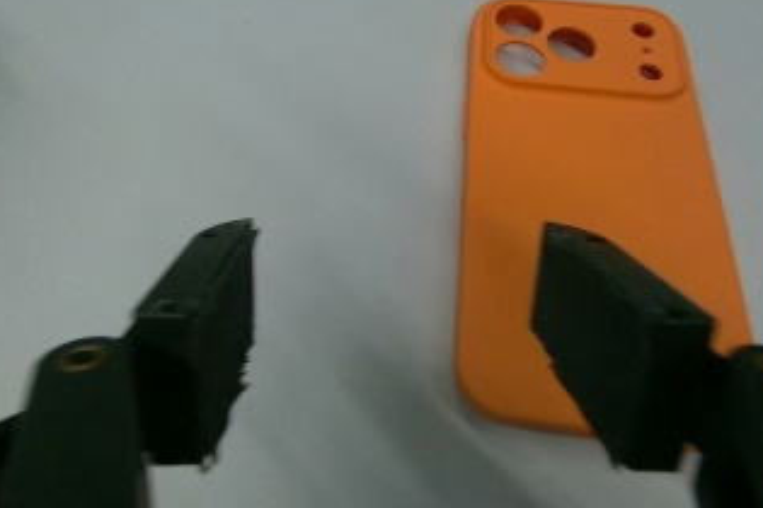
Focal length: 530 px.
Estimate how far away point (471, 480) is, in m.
0.13
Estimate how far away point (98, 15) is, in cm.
21.9
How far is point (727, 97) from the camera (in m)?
0.18
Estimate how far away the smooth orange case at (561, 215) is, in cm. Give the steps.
True span ≈ 7.5 cm
Opposite edges: (464, 211), (725, 222)
Span in the image = √((725 − 464)² + (222 − 211)²) = 261 px
Distance from the camera = focal length × true span ÷ span in the image = 530 × 7.5 ÷ 261 = 15.2 cm
